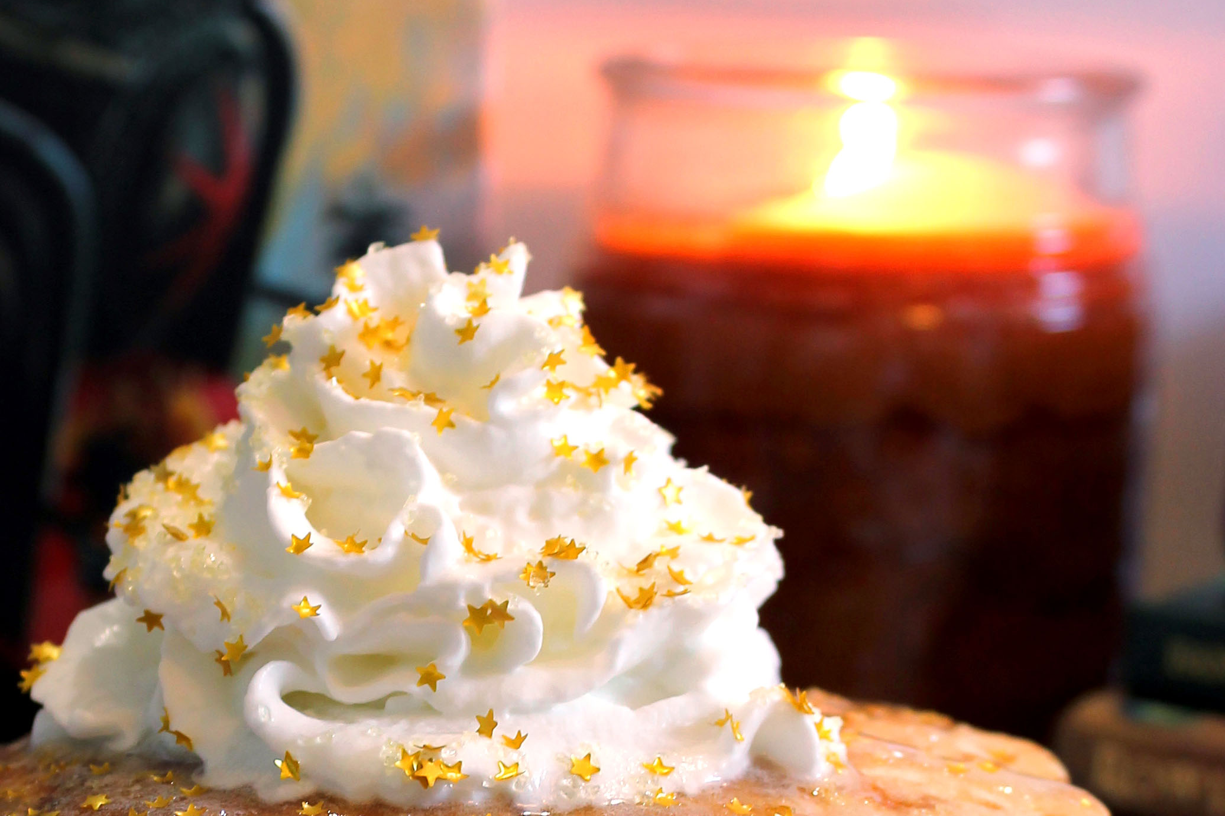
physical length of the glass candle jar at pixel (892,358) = 10 cm
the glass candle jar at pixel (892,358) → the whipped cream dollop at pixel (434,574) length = 20 cm
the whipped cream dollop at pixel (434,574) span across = 6 cm
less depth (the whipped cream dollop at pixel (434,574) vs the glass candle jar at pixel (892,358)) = the whipped cream dollop
